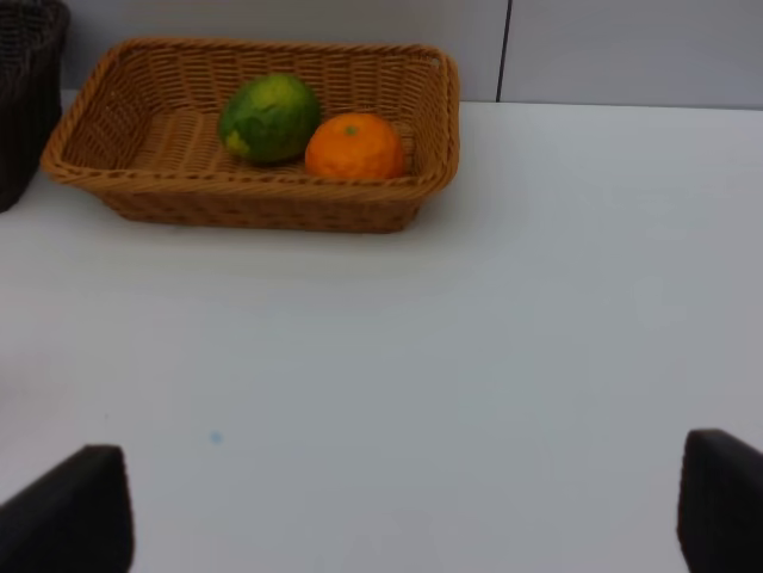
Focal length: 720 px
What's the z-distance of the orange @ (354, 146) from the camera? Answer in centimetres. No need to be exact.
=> About 52 cm
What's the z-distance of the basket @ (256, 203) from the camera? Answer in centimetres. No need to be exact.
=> About 52 cm
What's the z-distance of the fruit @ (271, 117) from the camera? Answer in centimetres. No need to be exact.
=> About 55 cm
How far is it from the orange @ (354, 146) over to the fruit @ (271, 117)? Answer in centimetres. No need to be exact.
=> About 8 cm
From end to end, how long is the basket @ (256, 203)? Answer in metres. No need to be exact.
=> About 0.30 m
